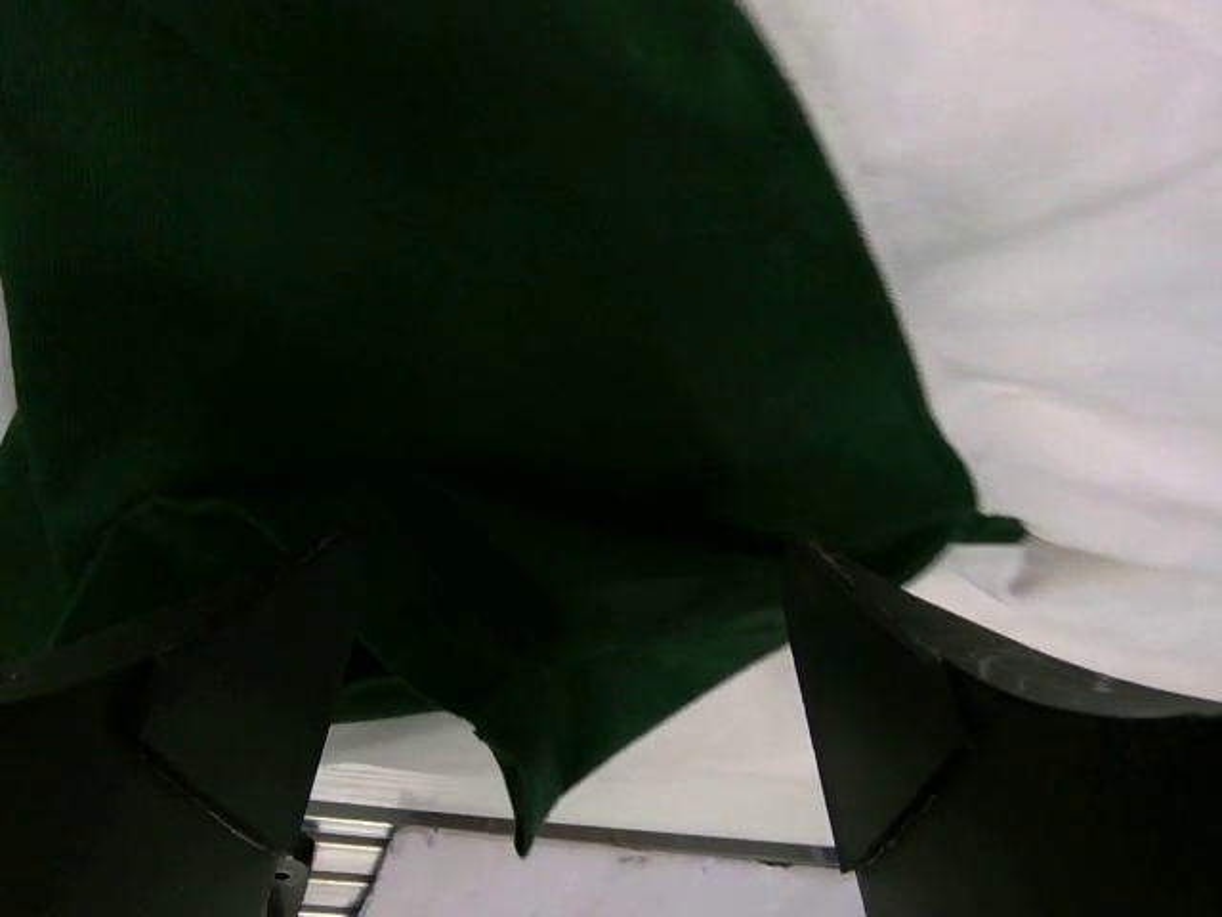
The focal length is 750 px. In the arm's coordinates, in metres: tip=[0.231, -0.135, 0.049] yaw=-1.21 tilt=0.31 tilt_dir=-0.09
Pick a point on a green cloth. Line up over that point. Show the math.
Green cloth: at (493, 287)
Spot straight below the gripper: (558, 476)
Error right in the image ≈ -0.011 m
Error up in the image ≈ 0.046 m
Image right, in the arm's axes = (cos(yaw), sin(yaw)) = (cos(-1.21), sin(-1.21)) = (0.353, -0.936)
Image up, in the arm's axes = (-sin(yaw), cos(yaw)) = (0.936, 0.353)
Move = error right × image right + error up × image up = -0.011 × (0.353, -0.936) + 0.046 × (0.936, 0.353) = (0.039, 0.027) m
Goal = tip + move = (0.231, -0.135) + (0.039, 0.027) = (0.270, -0.108) m
Distance to move = √(0.039² + 0.027²) = 0.047 m
Already lined up (within 0.02 m)? 0.047 ≥ 0.02, so no
